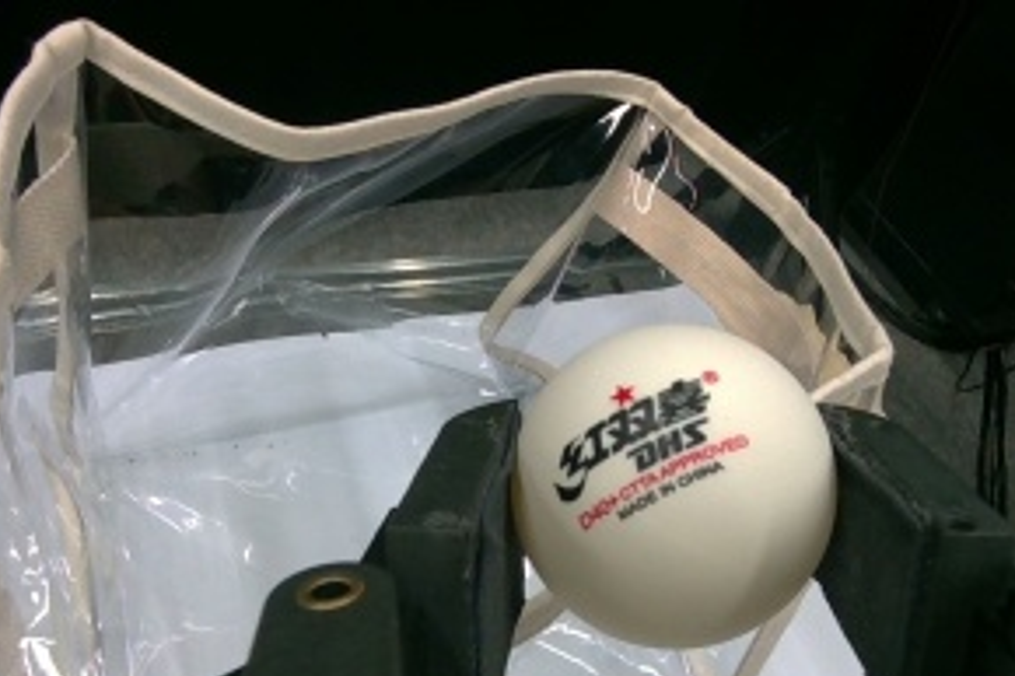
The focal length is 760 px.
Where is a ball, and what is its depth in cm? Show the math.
Position in the image: (673, 478)
Edge pixels: (673, 327), (673, 646)
Size in pixels = 646 − 327 = 319 px
Actual size ≈ 3.8 cm
Depth = focal length × actual size ÷ size in pixels = 760 × 3.8 ÷ 319 = 9.1 cm
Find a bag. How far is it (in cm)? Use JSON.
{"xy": [236, 288], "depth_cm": 30.8}
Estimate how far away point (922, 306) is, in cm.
159.2
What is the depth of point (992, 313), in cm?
150.3
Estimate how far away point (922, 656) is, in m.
0.075
